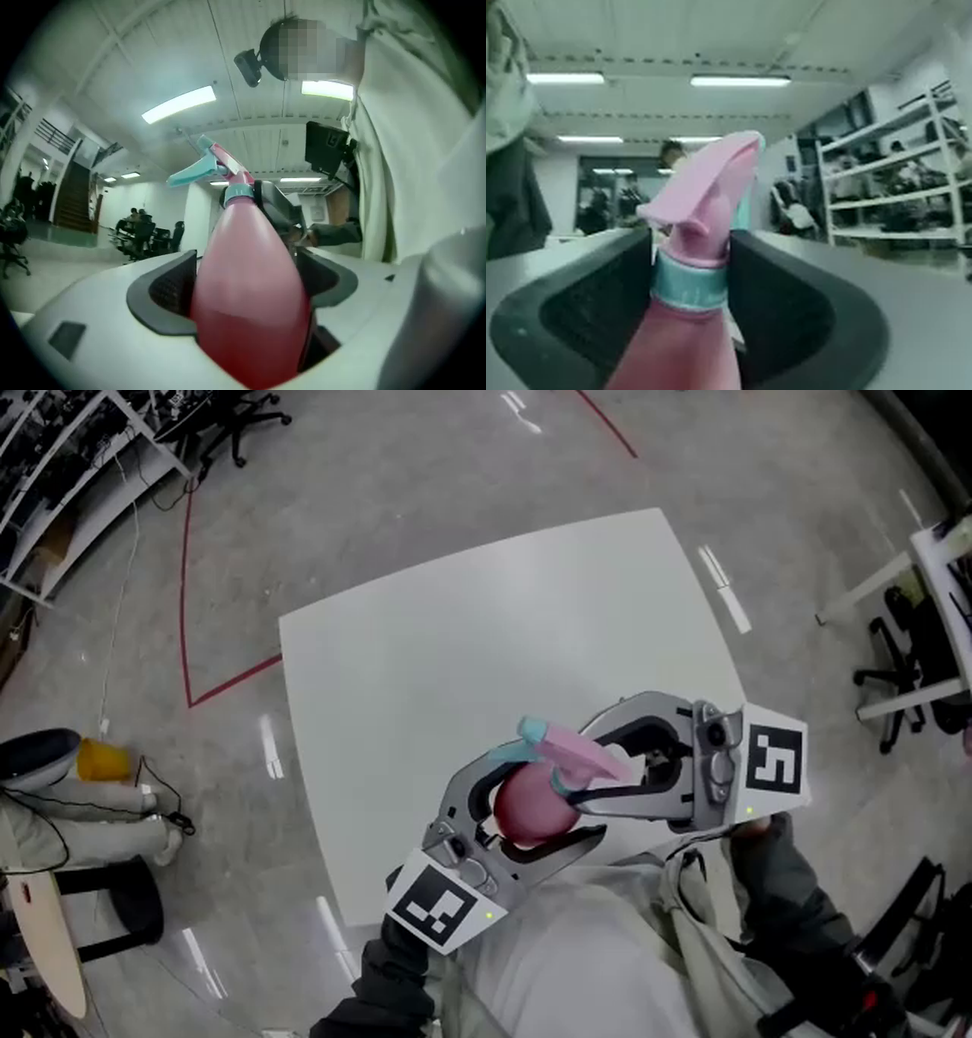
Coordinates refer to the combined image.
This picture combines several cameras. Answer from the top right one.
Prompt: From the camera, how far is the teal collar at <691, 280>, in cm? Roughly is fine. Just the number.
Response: 11

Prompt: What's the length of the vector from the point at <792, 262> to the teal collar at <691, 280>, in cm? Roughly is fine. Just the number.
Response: 4

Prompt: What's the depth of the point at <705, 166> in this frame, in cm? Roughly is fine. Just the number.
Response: 11

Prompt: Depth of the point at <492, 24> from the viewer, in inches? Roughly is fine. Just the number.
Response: 8

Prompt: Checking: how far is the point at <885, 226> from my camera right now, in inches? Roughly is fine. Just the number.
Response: 129

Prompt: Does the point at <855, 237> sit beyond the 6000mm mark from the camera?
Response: no

